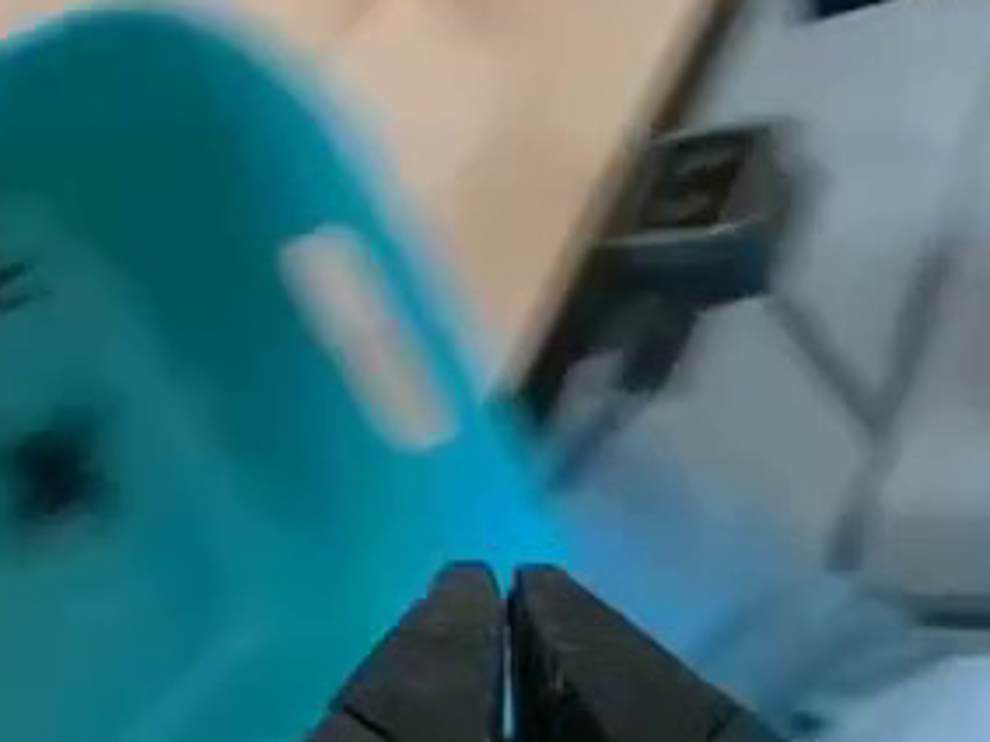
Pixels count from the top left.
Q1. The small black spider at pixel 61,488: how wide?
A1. ~1.7 cm

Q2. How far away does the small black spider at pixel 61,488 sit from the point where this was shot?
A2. ~23.2 cm

